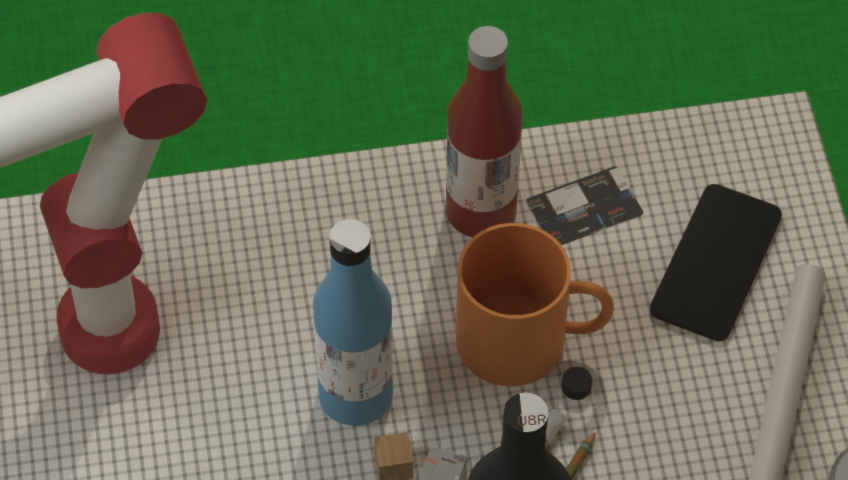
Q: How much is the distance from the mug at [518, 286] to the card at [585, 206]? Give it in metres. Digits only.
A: 0.11
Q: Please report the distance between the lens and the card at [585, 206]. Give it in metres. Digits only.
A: 2.16
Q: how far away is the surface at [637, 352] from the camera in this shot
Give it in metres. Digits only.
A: 2.09
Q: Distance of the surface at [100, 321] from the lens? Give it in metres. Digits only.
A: 2.03
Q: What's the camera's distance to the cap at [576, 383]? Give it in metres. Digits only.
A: 2.06
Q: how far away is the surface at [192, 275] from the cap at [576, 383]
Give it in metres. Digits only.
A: 0.33
